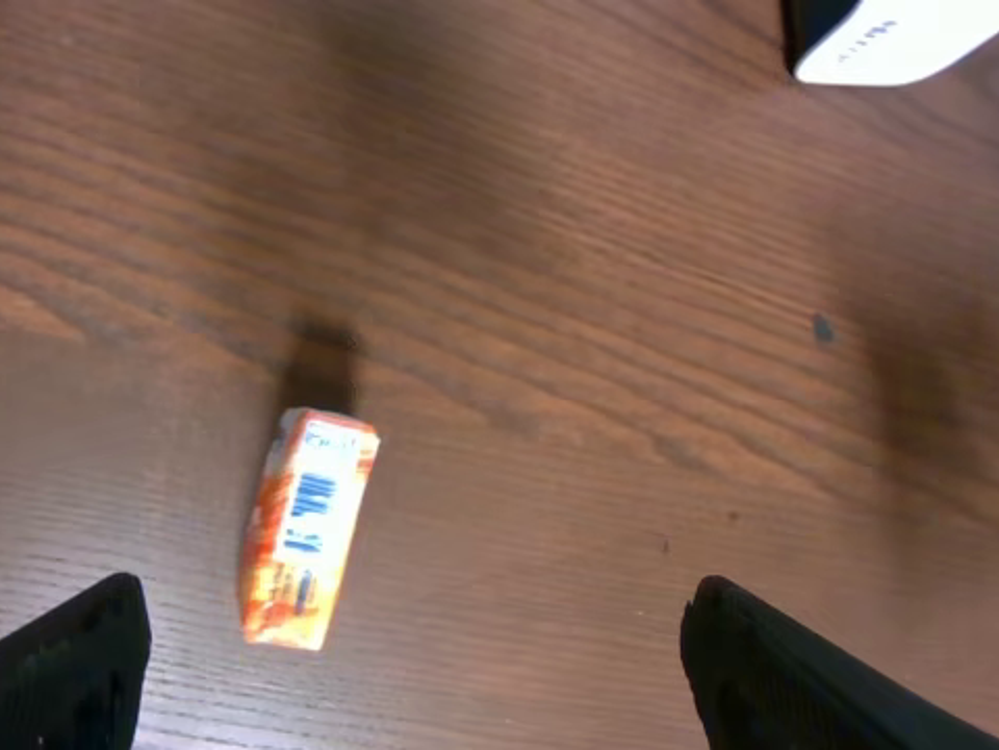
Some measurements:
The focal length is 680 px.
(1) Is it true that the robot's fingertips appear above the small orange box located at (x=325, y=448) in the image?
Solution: no
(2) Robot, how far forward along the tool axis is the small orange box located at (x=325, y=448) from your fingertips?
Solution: about 0.115 meters
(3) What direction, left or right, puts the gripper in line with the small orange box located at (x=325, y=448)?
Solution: left
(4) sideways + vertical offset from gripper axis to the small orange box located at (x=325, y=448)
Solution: 0.027 meters to the left and 0.045 meters down
